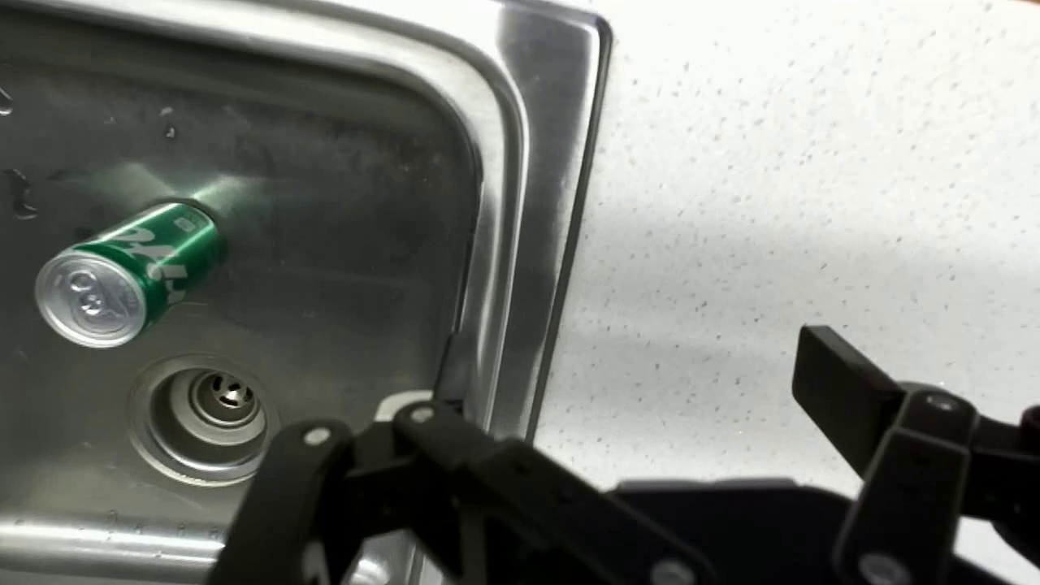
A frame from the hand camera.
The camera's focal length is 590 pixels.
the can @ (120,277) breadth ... 6 cm
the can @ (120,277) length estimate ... 11 cm
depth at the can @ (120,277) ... 31 cm
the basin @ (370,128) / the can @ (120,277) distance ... 17 cm
